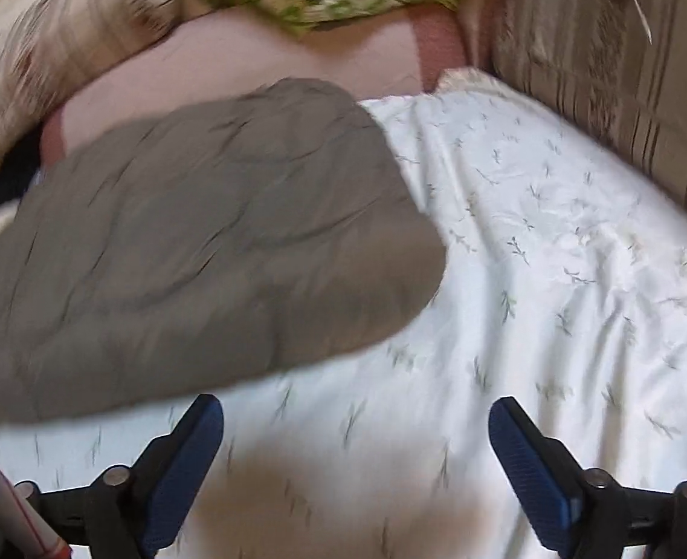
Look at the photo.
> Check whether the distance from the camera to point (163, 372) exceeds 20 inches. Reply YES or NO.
NO
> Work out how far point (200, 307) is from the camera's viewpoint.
7.3 inches
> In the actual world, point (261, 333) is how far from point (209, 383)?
2.0 inches
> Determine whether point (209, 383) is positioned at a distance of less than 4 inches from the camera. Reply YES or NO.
NO
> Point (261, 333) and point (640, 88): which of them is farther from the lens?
point (640, 88)
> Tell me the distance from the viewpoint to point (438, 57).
21.2 inches
